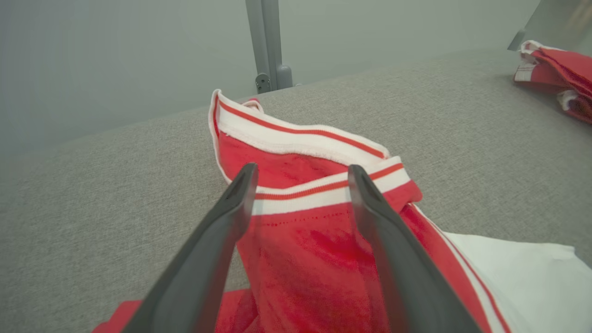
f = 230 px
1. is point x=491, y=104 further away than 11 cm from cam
Yes
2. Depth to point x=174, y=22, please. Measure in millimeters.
426
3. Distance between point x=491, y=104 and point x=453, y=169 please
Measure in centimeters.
13.8
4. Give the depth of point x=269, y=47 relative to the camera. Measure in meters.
0.541
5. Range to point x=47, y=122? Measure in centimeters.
45.9
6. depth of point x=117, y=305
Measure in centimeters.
12.9
